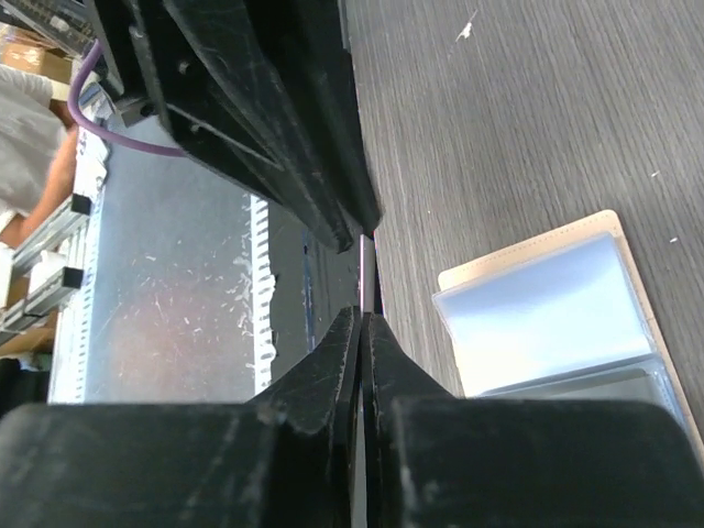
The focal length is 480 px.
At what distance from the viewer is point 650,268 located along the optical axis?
0.219 metres

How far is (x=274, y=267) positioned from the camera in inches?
15.71

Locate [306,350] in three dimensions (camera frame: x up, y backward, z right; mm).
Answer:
(-64, -356, -34)

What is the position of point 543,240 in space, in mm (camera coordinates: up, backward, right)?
(13, -253, 104)

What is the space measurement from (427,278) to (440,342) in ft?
0.136

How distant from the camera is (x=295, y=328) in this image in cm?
36.9

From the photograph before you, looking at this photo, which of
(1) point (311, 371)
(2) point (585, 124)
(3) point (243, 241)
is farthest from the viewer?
(3) point (243, 241)

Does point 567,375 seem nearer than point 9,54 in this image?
Yes

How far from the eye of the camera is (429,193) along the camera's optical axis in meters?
0.315

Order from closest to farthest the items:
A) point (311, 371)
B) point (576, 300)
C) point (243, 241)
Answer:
point (311, 371)
point (576, 300)
point (243, 241)

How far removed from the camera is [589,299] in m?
0.224

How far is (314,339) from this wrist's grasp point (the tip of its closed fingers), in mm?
213

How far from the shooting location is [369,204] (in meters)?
0.174

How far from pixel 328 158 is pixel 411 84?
206 mm

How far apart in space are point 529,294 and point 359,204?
0.384 ft

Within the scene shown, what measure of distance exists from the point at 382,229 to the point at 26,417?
30.7cm

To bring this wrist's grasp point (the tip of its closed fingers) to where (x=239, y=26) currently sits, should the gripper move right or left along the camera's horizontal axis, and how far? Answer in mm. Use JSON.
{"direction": "left", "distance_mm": 34}

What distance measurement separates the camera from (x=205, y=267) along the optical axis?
1.554 ft

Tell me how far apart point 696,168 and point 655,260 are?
0.046 meters

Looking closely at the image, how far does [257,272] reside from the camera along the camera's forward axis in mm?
414

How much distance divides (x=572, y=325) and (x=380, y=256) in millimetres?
140

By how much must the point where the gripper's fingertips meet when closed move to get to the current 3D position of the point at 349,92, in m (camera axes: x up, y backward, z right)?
(0.075, -0.010, -0.003)

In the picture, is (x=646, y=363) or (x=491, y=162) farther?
(x=491, y=162)

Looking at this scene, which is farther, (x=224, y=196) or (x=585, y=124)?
(x=224, y=196)

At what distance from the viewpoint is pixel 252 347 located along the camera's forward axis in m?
0.399

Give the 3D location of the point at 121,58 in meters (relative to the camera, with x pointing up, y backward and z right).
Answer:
(0.070, -0.165, -0.079)

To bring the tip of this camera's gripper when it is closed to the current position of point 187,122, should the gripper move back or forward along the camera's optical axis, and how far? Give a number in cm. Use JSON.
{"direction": "forward", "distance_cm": 2.9}
